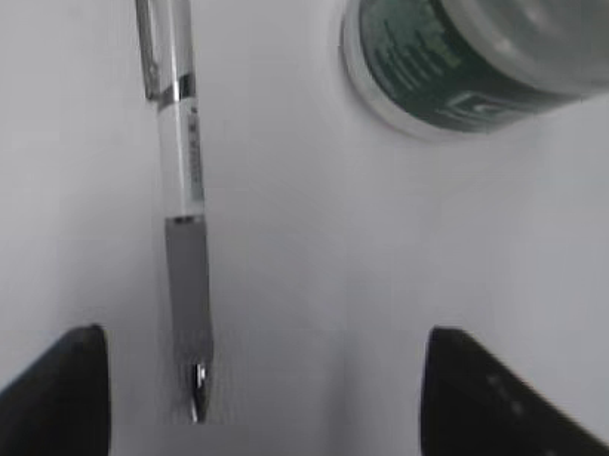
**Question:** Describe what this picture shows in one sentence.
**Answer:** A white and grey pen lies on a pale surface near a container with a green label, with two dark, blurry gripper fingers at the bottom of the view.

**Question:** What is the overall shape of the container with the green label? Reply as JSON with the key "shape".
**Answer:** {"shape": "cylinder"}

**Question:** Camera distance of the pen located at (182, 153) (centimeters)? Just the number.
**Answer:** 19.8

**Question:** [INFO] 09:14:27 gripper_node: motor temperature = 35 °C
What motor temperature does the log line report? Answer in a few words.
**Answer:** 35 °C

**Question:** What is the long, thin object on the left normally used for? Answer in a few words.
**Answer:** Writing or drawing

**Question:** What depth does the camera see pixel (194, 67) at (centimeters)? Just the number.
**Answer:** 20.2

